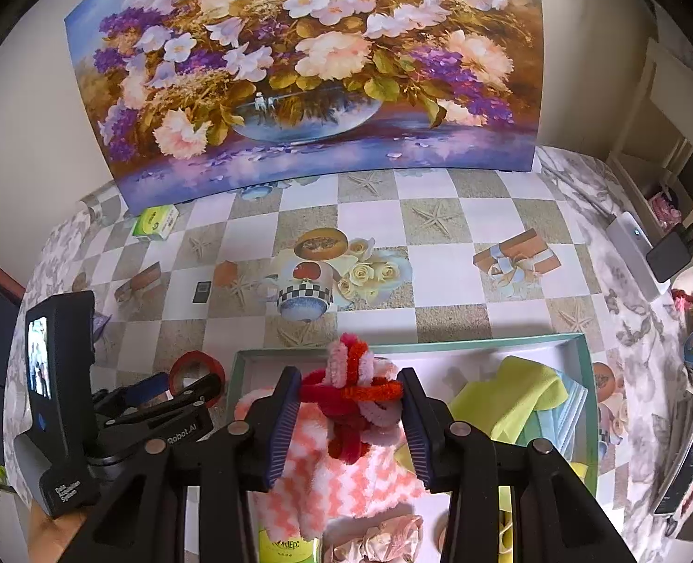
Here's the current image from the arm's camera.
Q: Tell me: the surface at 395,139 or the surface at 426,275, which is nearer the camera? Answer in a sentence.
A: Of the surface at 395,139 and the surface at 426,275, the lower depth value goes to the surface at 426,275.
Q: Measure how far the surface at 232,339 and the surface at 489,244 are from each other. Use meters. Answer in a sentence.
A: The segment joining the surface at 232,339 and the surface at 489,244 has a length of 0.268 metres.
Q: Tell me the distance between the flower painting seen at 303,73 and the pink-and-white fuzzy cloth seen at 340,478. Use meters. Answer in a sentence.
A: Going straight from the flower painting seen at 303,73 to the pink-and-white fuzzy cloth seen at 340,478 covers 0.355 metres.
